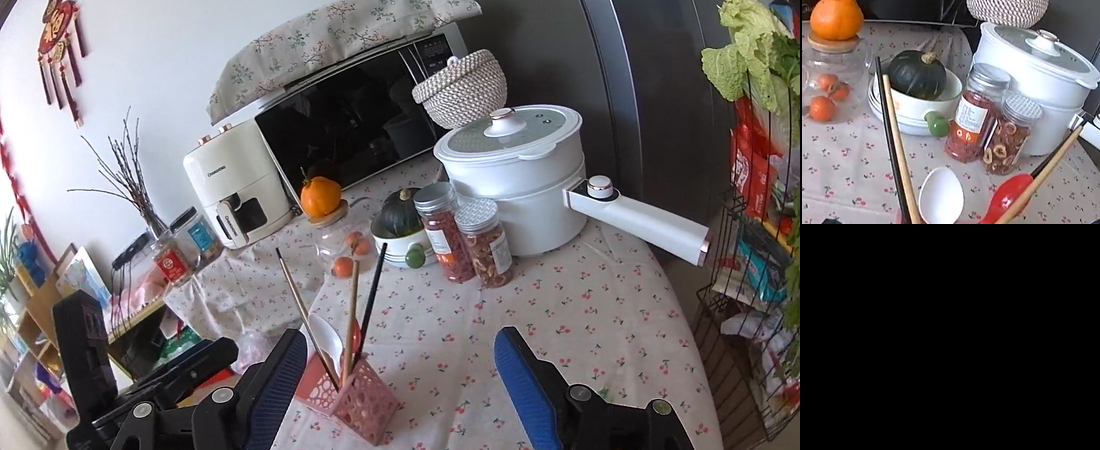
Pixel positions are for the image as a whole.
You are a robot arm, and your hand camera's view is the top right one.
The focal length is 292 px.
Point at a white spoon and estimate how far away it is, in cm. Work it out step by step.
Location: (941, 201)
Endpoints: (923, 221), (963, 204)
Apparent size = √((963 - 923)² + (221 - 204)²) = 43 px
Actual size ≈ 3.5 cm
Depth = focal length · actual size / apparent size = 292 · 3.5 / 43 = 23.8 cm
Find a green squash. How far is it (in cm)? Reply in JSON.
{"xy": [916, 83], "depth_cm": 44.2}
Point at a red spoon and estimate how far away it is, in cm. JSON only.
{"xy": [1002, 201], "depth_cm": 21.5}
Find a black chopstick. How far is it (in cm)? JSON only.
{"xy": [890, 136], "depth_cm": 21.8}
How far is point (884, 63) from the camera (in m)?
0.47
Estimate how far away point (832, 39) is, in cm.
37.5
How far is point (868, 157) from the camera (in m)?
0.40
